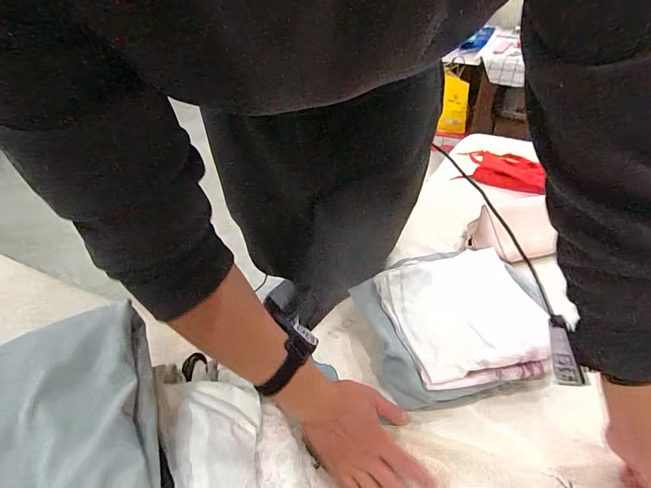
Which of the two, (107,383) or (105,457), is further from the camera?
(107,383)

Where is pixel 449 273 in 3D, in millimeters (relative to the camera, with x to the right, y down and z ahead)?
(225, 54, 664)

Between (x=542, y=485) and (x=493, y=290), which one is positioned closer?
(x=542, y=485)

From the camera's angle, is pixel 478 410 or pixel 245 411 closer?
pixel 245 411

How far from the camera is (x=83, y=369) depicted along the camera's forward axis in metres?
0.361

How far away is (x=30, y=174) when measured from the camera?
0.285m

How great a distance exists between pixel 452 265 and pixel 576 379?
0.321 metres

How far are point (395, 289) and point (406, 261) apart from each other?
8.1cm

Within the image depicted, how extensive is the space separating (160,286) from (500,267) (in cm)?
56.8

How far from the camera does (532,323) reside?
1.866 feet

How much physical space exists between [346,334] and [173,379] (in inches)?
11.80

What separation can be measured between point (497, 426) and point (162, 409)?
1.423ft

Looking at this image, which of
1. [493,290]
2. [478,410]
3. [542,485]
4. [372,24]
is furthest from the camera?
[493,290]

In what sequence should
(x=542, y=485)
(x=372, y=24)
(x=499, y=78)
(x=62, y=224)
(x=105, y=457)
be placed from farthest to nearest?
(x=62, y=224) > (x=499, y=78) > (x=542, y=485) > (x=372, y=24) > (x=105, y=457)

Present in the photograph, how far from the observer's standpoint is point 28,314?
0.929 metres

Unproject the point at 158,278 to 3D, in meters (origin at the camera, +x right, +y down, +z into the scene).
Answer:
(-0.163, 0.035, 0.369)

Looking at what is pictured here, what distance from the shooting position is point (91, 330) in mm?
393

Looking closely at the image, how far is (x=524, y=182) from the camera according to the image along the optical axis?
0.925 meters

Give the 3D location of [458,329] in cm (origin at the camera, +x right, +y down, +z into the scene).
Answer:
(21.1, 13.6, 57.6)

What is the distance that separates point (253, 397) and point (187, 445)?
0.098 metres

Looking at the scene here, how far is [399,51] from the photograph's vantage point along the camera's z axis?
0.332m

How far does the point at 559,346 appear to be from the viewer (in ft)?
1.241

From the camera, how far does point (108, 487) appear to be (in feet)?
0.934
